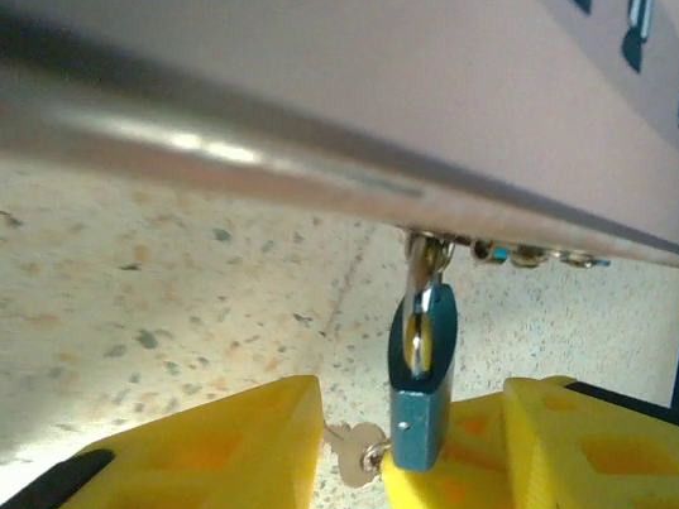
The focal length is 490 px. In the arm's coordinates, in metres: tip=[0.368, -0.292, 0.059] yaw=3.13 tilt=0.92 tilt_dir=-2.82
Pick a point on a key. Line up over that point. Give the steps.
Key: at (355, 451)
Where the gripper would land: (411, 399)
Gap right in the image ≈ 0.001 m
Gap up in the image ≈ -0.021 m
Image right, in the arm's axes = (cos(yaw), sin(yaw)) = (cos(3.13), sin(3.13)) = (-1.000, 0.012)
Image up, in the arm's axes = (-sin(yaw), cos(yaw)) = (-0.012, -1.000)
Move = gap right × image right + gap up × image up = 0.001 × (-1.000, 0.012) + (-0.021) × (-0.012, -1.000) = (-0.001, 0.021) m
Goal = tip + move = (0.368, -0.292) + (-0.001, 0.021) = (0.367, -0.271) m
Distance to move = √((-0.001)² + 0.021²) = 0.021 m
Lined up before the move (within 0.02 m)? 0.021 ≥ 0.02, so no
